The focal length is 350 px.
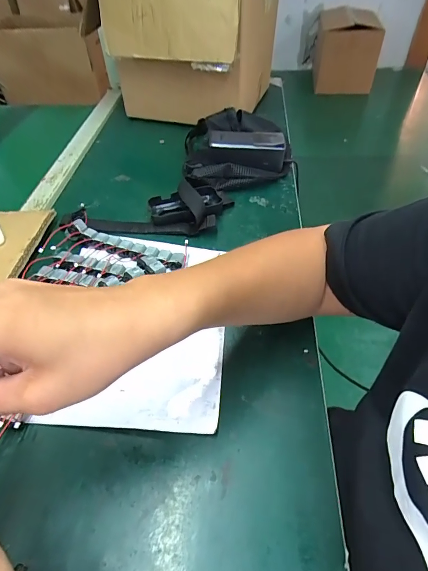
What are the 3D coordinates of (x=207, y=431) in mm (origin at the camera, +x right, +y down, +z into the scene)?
(-6, 134, 322)

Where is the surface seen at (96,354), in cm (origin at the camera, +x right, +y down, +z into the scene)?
(-6.6, 3.9, 19.8)

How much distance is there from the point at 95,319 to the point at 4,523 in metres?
0.214

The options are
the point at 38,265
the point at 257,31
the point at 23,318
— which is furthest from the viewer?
the point at 257,31

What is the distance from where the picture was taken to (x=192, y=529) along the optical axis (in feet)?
0.917

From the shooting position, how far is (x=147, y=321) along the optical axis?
0.215m

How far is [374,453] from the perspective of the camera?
0.310m

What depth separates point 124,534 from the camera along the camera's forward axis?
0.911 feet

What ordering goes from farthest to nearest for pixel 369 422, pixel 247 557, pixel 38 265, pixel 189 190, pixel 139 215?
pixel 139 215, pixel 189 190, pixel 38 265, pixel 369 422, pixel 247 557

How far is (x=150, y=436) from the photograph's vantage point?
1.063 feet

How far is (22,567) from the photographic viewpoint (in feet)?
0.862

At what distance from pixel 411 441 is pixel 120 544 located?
0.232 meters

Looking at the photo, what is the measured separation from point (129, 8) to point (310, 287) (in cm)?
57.4

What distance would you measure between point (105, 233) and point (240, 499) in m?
0.376

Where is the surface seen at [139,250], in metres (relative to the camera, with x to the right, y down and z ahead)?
(-0.100, -0.047, 0.474)

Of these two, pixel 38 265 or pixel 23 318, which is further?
pixel 38 265

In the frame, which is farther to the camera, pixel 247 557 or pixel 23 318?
pixel 247 557

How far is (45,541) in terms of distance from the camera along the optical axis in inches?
10.80

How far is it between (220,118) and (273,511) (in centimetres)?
64.9

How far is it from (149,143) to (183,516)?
2.107ft

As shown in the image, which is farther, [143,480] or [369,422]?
[369,422]

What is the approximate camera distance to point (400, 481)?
259 mm

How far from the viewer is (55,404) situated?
19.6 cm
